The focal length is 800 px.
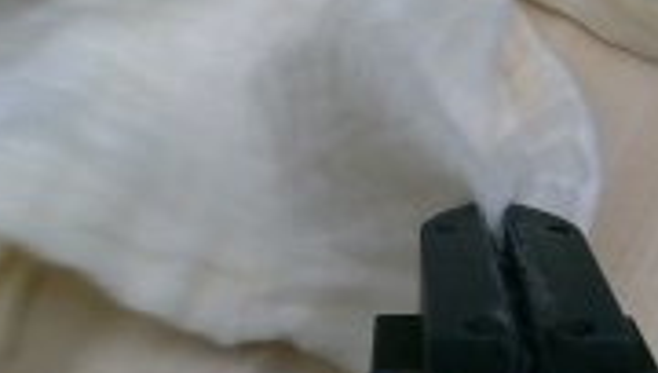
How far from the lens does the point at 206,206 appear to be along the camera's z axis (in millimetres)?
137

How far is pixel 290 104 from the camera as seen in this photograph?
0.147 meters

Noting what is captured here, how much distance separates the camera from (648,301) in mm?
139

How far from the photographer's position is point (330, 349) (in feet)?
0.397

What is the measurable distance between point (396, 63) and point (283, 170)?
2.8 cm

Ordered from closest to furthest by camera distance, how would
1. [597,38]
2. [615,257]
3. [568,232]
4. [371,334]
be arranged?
1. [568,232]
2. [371,334]
3. [615,257]
4. [597,38]

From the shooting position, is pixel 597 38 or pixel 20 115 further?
pixel 597 38

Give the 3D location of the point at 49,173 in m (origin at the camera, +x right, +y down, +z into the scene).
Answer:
(-0.043, -0.002, 0.129)

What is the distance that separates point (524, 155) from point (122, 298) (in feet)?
0.244

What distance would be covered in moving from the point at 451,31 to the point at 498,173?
29 millimetres

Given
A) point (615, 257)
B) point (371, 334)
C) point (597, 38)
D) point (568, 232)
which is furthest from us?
point (597, 38)

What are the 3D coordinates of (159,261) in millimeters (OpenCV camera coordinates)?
(-27, 12, 135)

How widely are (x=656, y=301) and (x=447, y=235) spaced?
0.200 feet

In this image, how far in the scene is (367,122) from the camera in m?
0.127

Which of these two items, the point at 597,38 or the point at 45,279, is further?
the point at 597,38

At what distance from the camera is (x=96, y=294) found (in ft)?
0.476

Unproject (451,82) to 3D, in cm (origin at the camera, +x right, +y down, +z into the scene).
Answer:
(2.0, -1.7, 12.8)

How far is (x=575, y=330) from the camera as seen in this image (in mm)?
78

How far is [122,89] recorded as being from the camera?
5.84 inches

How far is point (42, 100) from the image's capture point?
14.3 centimetres

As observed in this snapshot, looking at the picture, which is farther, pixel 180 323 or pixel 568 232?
pixel 180 323

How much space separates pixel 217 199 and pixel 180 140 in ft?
0.045

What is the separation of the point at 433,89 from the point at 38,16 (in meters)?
0.081
